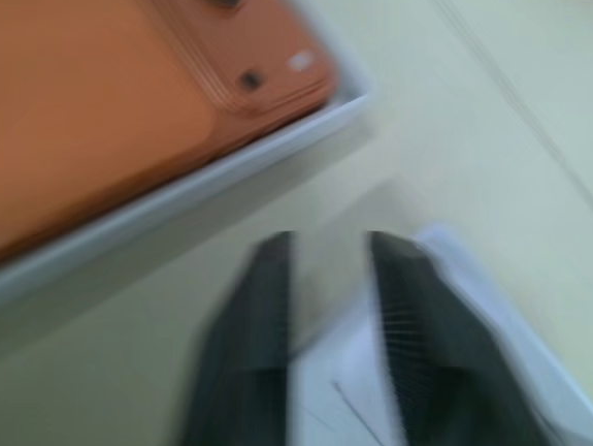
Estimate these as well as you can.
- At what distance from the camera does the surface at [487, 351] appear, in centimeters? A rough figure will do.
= 6
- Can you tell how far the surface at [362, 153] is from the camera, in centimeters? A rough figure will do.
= 17
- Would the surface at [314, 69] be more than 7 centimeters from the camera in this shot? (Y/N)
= Y
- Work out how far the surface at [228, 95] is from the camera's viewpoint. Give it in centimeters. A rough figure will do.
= 13
